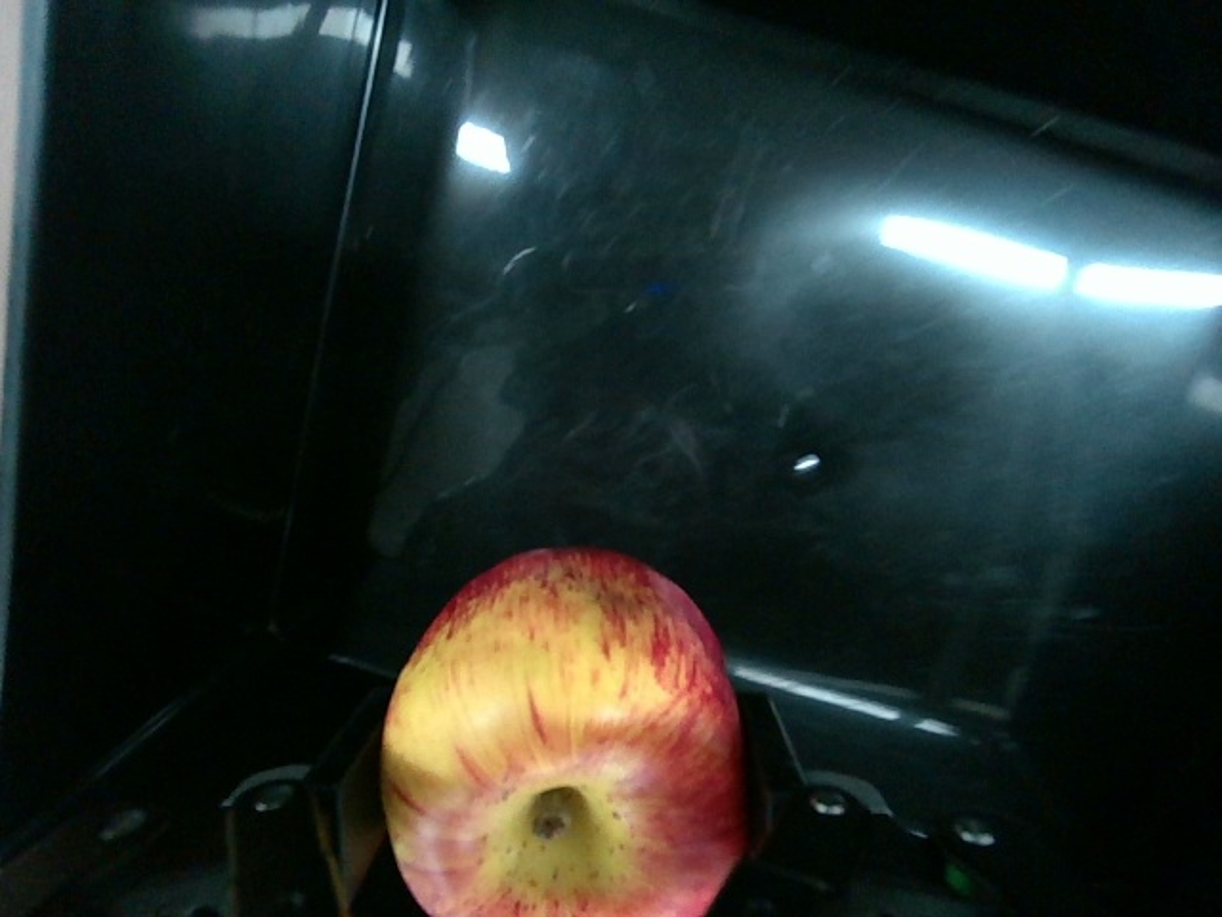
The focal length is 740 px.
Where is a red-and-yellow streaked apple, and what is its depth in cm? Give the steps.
Position in the image: (558, 747)
Edges: (382, 732), (741, 732)
Apparent size = 741 - 382 = 359 px
True size ≈ 6.5 cm
Depth = focal length * true size / apparent size = 740 * 6.5 / 359 = 13.4 cm
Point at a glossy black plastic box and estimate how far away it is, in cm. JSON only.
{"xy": [993, 256], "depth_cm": 20.1}
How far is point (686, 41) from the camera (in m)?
0.194
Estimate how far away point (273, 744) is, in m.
0.210
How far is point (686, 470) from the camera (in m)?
0.225
